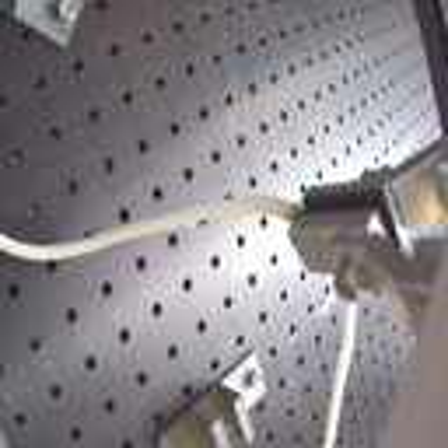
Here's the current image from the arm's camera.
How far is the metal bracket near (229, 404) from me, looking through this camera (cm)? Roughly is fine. 23 cm
